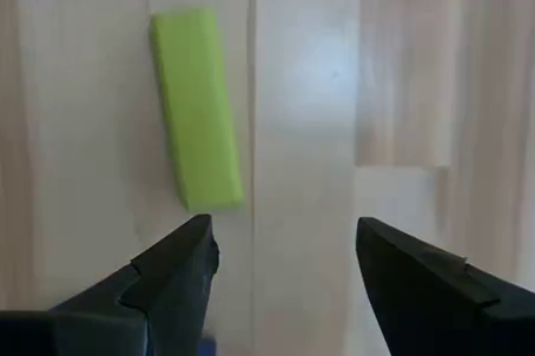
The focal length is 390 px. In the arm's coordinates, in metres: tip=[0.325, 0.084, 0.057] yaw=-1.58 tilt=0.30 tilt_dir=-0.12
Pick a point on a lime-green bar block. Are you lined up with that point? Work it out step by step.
Lime-green bar block: pixel (184, 28)
Where the gripper would land: (273, 197)
Error right in the image ≈ -0.036 m
Error up in the image ≈ 0.067 m
Image right, in the arm's axes = (cos(yaw), sin(yaw)) = (cos(-1.58), sin(-1.58)) = (-0.009, -1.000)
Image up, in the arm's axes = (-sin(yaw), cos(yaw)) = (1.000, -0.009)
Move = error right · image right + error up · image up = -0.036 · (-0.009, -1.000) + 0.067 · (1.000, -0.009) = (0.067, 0.035) m
Goal = tip + move = (0.325, 0.084) + (0.067, 0.035) = (0.392, 0.119) m
Length of the move = √(0.067² + 0.035²) = 0.076 m
Lined up (within 0.02 m)? 0.076 ≥ 0.02, so no
